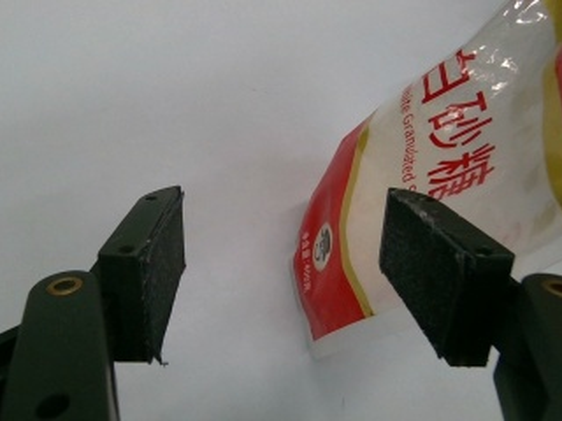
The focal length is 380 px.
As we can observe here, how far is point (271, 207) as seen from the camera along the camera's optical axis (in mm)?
221

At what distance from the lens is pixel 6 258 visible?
0.158 m

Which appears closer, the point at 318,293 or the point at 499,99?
the point at 499,99

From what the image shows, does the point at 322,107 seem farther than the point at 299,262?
Yes

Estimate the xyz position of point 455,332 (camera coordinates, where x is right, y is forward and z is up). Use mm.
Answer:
(34, 78, -24)

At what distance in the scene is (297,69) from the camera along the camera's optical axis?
0.938ft

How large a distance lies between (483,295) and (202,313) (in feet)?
0.436

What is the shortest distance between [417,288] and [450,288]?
13mm

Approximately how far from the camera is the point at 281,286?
0.201m

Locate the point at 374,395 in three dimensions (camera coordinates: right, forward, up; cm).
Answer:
(4.6, 19.3, -9.2)

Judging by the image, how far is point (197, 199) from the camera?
20.6cm

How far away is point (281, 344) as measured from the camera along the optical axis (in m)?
0.187

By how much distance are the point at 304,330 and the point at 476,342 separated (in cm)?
12.4

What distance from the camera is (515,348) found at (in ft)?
0.229

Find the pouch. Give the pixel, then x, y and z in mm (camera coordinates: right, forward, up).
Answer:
(453,167), at (58, 133, 14)

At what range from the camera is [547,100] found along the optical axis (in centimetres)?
11.3
